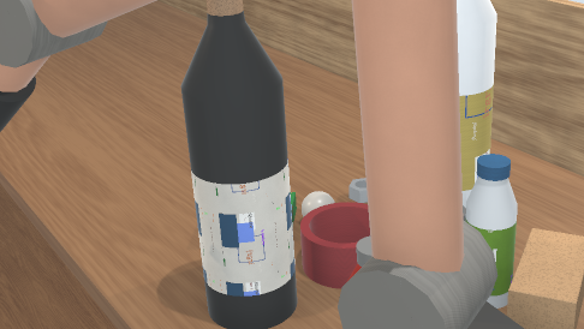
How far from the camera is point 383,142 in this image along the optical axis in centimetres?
40.8

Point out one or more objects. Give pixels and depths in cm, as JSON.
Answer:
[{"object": "box", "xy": [550, 285], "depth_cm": 71.2}, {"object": "bottle", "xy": [239, 171], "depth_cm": 68.6}]

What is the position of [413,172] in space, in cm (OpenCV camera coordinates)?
(6.2, 0.4, 40.8)

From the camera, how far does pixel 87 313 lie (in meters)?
2.241

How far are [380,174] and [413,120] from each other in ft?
0.122

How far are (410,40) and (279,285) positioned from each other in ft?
1.352

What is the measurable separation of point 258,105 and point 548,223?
41.1 cm

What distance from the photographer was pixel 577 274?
724 mm

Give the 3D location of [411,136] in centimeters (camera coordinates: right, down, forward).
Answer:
(6.0, -1.4, 40.0)

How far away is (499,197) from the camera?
0.720 metres

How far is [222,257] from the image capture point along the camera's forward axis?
728 millimetres

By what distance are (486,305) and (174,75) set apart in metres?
0.879

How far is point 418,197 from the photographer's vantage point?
41.4cm

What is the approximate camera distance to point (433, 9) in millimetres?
377

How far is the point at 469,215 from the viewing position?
740 millimetres
